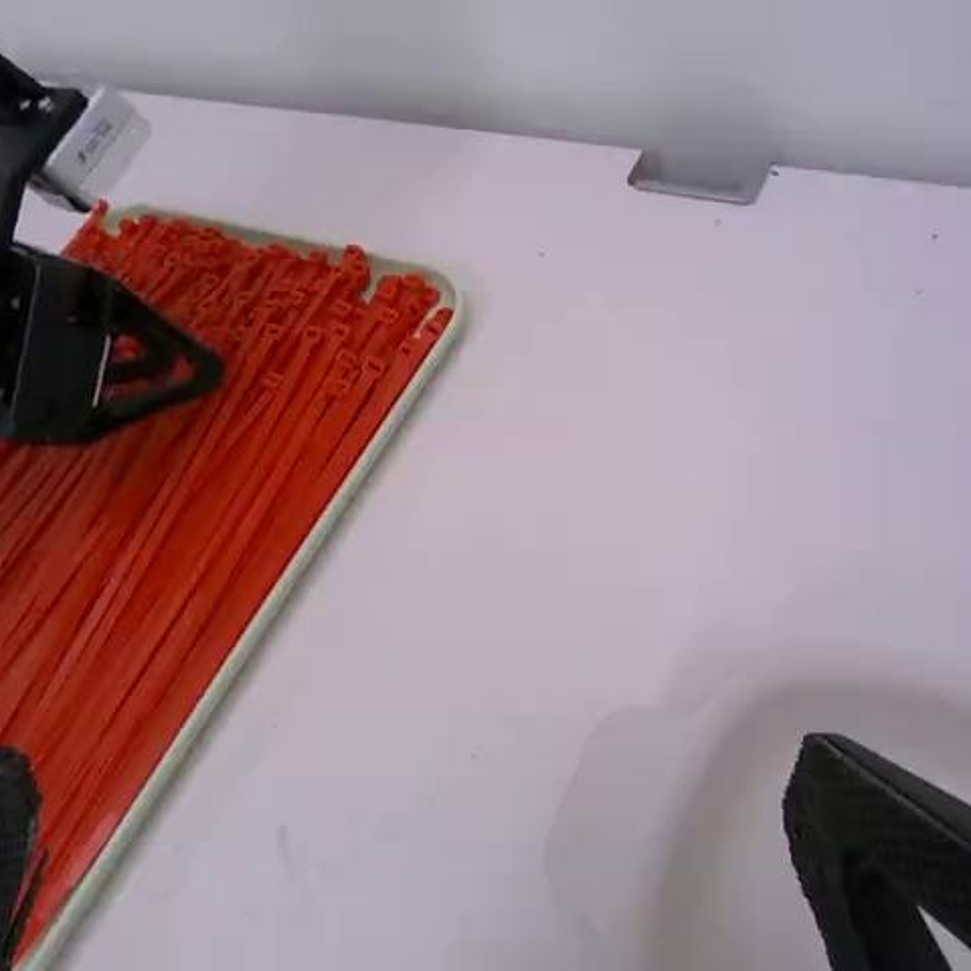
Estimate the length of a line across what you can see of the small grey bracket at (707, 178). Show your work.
Physical size ≈ 6.4 cm
Edges: (632, 173), (763, 182)
Size in pixels = √((763 − 632)² + (182 − 173)²) = 131 px
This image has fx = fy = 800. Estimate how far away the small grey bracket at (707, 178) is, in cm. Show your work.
Depth = focal length × physical size ÷ size in pixels = 800 × 6.4 ÷ 131 = 39.1 cm
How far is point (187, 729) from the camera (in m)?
0.292
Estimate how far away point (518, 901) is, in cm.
24.6
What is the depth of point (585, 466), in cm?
32.4
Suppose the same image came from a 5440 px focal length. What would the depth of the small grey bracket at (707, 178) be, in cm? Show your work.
Depth = focal length × physical size ÷ size in pixels = 5440 × 6.4 ÷ 131 = 265.8 cm
